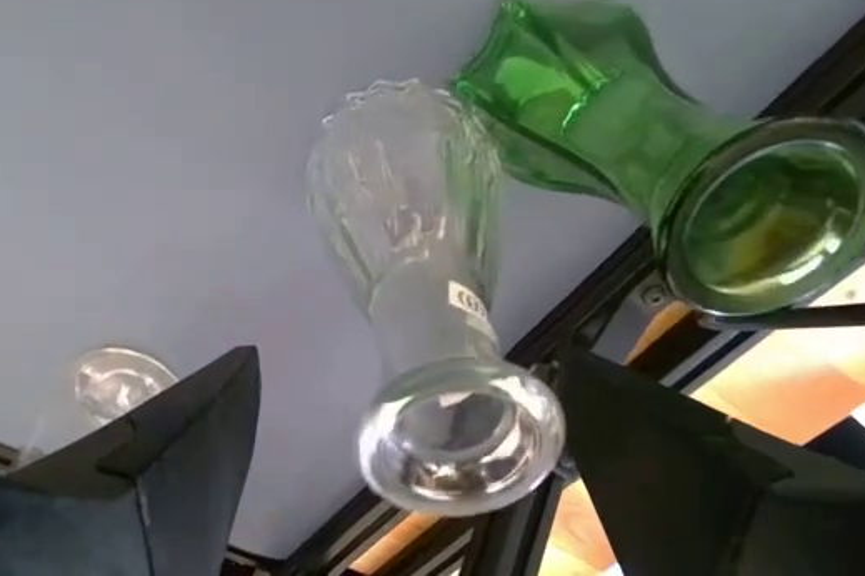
Tell me if the green vase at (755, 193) is further right than the fingers. (yes/no)
=> yes
Estimate the distance between the camera and the green vase. Use millimeters.
=> Relative to the camera, the green vase sits at a depth of 93 millimeters.
